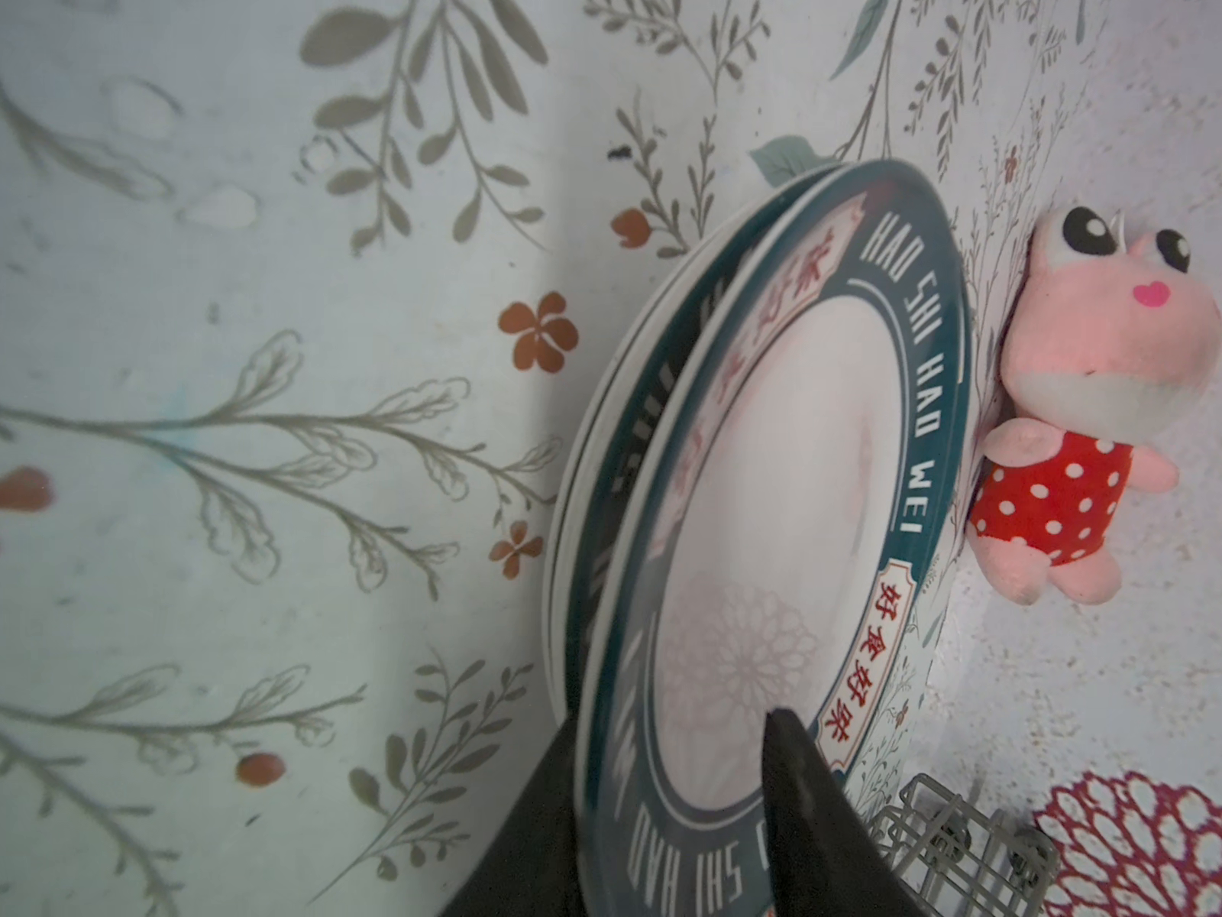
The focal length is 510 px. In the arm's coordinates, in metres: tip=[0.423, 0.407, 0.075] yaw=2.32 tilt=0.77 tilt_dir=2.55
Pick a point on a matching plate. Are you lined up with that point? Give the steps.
Matching plate: at (584, 509)
Where the gripper would land if lowered vertically: (546, 618)
Error right in the picture ≈ -0.007 m (measured in the arm's xy plane; from this camera angle, the point appears right of the landing spot)
Error up in the picture ≈ 0.041 m
Picture right, in the arm's axes = (cos(yaw), sin(yaw)) = (cos(2.32), sin(2.32)) = (-0.681, 0.732)
Picture up, in the arm's axes = (-sin(yaw), cos(yaw)) = (-0.732, -0.681)
Move = error right × picture right + error up × picture up = -0.007 × (-0.681, 0.732) + 0.041 × (-0.732, -0.681) = (-0.025, -0.033) m
New position = tip + move = (0.423, 0.407) + (-0.025, -0.033) = (0.398, 0.374) m
Distance to move = √((-0.025)² + (-0.033)²) = 0.041 m
Lined up (within 0.02 m)? 0.041 ≥ 0.02, so no
